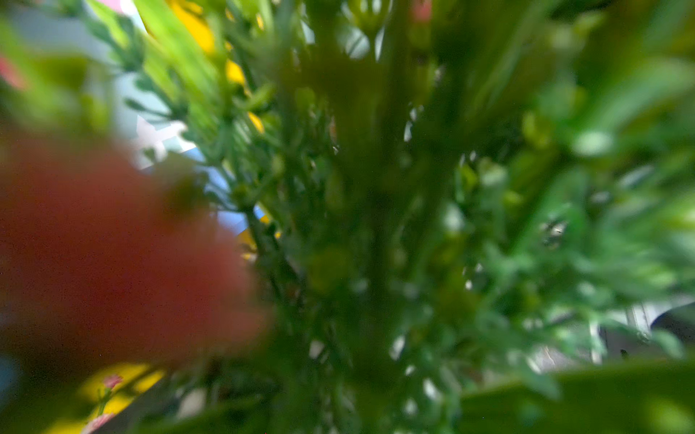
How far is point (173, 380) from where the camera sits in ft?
0.230

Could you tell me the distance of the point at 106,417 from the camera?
0.097 meters

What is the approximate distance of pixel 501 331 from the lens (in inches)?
2.80

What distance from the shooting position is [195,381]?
7.7 centimetres

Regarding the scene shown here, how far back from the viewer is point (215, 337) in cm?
6.9

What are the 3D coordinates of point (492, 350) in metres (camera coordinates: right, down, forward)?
(0.042, 0.039, 0.071)

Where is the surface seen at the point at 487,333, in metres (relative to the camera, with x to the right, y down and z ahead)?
(0.040, 0.034, 0.071)

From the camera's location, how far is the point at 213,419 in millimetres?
68

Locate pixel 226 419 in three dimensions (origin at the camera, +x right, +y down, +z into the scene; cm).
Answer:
(-3.5, 5.5, 6.8)

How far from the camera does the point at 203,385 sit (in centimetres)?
7.2

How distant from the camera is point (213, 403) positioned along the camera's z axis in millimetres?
74

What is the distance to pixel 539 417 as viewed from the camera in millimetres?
60
